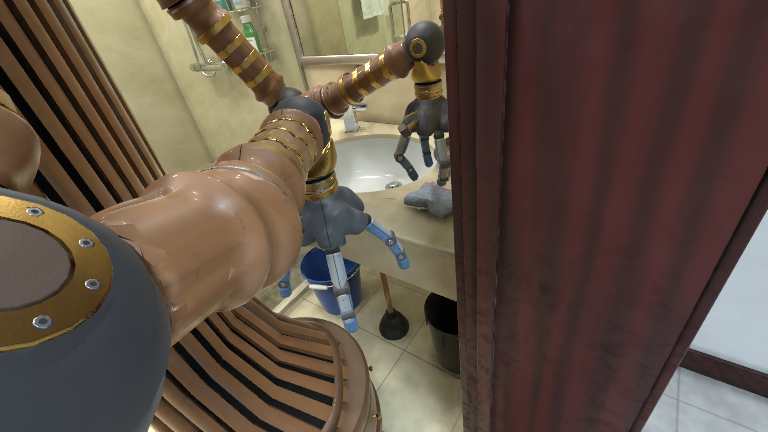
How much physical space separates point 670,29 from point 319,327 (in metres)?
1.183

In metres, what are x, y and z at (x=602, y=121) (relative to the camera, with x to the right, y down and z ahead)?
(0.227, -0.098, 0.362)

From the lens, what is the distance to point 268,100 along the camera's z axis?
871 millimetres

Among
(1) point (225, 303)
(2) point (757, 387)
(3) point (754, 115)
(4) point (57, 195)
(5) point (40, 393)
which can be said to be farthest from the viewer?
(2) point (757, 387)

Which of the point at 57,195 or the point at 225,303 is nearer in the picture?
the point at 225,303

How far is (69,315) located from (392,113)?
1.361 meters

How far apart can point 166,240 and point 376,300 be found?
5.310 ft

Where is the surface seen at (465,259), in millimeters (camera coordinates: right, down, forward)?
(138, 74, 590)

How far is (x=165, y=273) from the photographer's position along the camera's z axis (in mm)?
133

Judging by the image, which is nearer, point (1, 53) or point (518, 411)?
point (1, 53)

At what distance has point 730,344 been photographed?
1.105 meters

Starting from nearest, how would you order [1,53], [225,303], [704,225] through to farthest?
[225,303], [704,225], [1,53]

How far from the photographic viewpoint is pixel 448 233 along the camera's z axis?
779mm

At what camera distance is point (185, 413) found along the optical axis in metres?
0.764

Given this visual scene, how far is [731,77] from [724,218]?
0.140m

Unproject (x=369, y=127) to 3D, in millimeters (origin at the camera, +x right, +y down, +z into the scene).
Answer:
(-59, -358, 1408)

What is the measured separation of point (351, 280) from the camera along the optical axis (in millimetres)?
1563

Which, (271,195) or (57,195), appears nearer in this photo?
(271,195)

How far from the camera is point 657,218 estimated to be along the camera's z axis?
1.255ft

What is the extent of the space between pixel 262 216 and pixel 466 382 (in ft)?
2.563

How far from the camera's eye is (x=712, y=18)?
0.914ft

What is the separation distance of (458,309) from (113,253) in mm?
646

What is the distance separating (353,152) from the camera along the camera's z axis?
4.553ft
